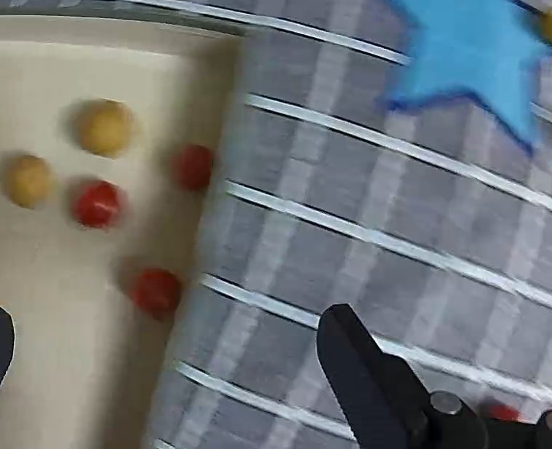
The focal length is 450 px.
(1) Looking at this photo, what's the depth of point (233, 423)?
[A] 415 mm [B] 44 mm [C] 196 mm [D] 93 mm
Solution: C
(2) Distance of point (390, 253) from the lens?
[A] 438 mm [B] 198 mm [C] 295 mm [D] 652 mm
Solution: B
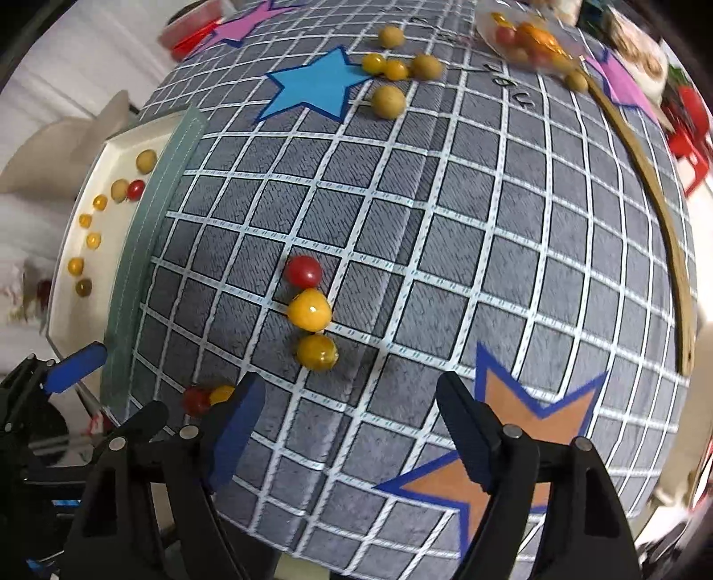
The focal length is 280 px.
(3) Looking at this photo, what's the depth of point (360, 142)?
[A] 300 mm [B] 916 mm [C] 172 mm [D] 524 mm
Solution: C
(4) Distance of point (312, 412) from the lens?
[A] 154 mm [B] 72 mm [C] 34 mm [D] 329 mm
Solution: A
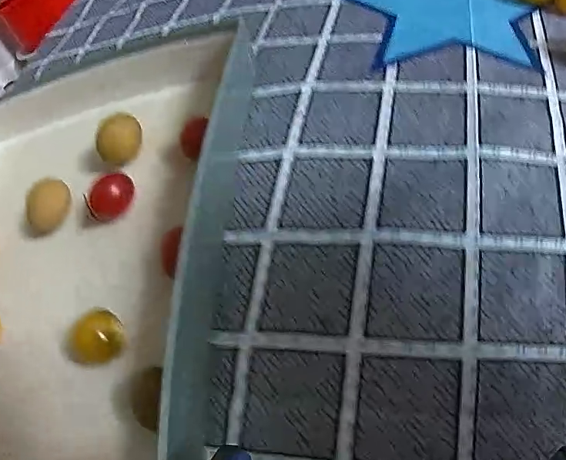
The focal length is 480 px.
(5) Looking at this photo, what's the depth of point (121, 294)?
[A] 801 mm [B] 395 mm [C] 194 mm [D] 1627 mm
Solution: C
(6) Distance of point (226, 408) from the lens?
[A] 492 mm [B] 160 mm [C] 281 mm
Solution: B
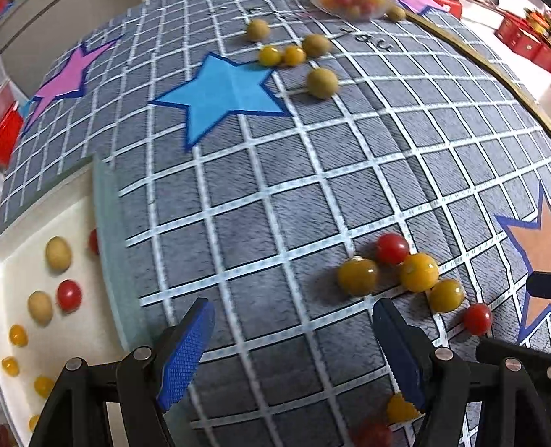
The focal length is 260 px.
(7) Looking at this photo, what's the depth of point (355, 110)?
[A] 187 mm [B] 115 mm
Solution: A
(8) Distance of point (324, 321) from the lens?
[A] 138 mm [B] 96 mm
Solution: A
